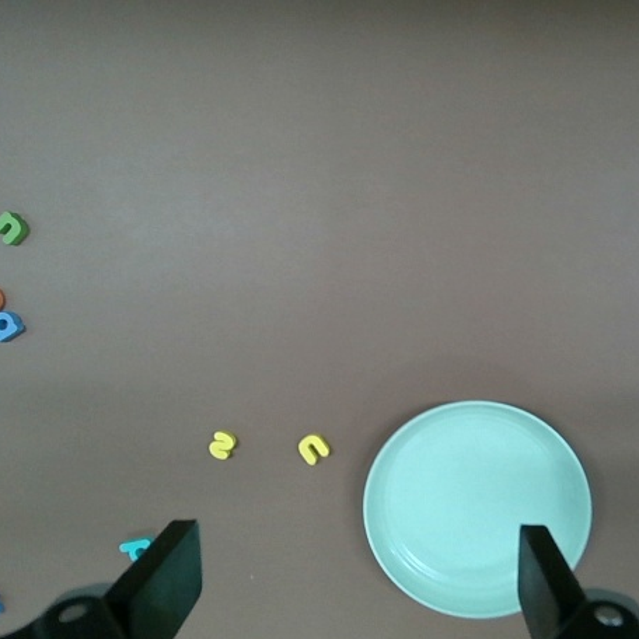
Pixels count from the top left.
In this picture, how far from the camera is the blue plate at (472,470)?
0.488 meters
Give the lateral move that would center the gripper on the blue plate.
right: 0.079 meters
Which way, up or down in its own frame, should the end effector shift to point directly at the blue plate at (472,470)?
down
